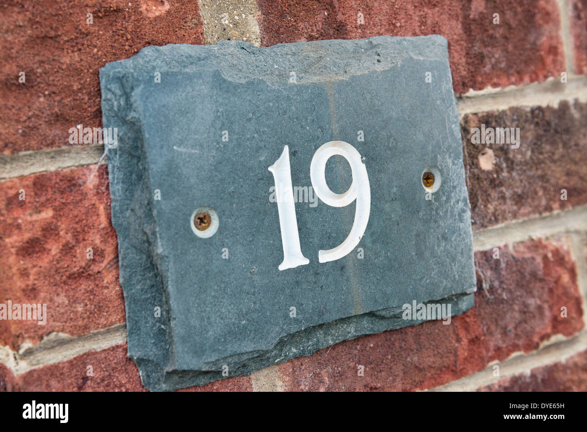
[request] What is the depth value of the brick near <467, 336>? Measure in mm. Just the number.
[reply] 472
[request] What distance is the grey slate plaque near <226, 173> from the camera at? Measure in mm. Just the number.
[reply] 382
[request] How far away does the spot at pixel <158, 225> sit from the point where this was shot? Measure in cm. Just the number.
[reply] 36.7
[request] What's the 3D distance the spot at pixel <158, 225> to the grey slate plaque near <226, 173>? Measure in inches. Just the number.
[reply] 1.8
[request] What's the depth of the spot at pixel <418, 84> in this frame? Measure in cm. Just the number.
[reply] 43.6
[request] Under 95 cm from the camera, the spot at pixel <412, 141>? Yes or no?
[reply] Yes
